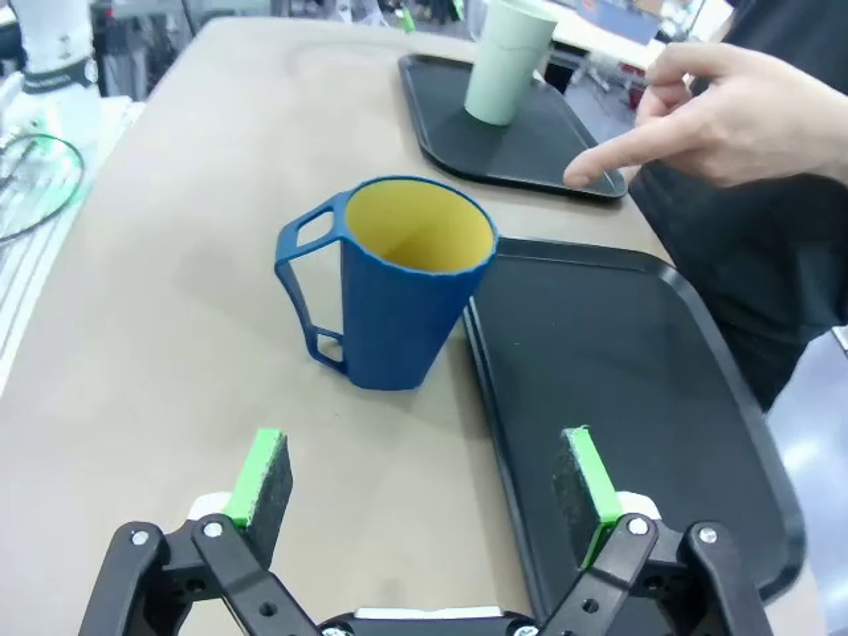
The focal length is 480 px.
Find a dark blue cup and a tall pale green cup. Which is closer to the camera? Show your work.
Dark blue cup: pixel (394, 281), depth ≈ 21.6 cm
Tall pale green cup: pixel (506, 60), depth ≈ 50.7 cm
Depths: 21.6 < 50.7
Closer: dark blue cup
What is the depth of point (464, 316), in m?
0.343
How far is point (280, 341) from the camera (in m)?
0.313
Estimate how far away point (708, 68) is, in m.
0.219
